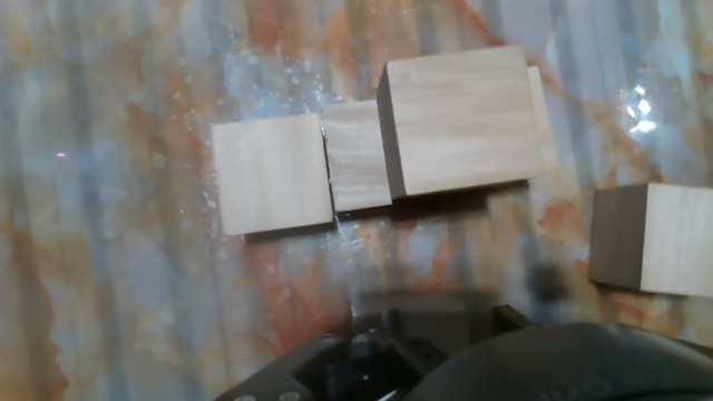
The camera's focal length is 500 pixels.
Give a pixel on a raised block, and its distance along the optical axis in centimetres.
(457, 118), 21.6 cm

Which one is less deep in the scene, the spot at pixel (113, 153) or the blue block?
I don't see any blue block in this image.

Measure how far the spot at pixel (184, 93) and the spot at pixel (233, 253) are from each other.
~10.8 cm

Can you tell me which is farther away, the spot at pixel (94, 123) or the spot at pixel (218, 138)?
The spot at pixel (94, 123)

